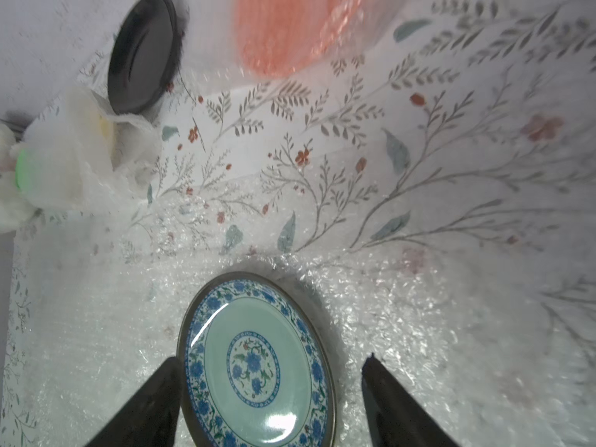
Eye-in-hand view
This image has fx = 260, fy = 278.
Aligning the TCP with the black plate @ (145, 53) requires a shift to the left.
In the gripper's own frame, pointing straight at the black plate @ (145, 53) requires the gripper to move up.
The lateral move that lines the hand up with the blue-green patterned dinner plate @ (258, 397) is 1.2 cm to the left.
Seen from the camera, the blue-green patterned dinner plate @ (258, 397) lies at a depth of 21.6 cm.
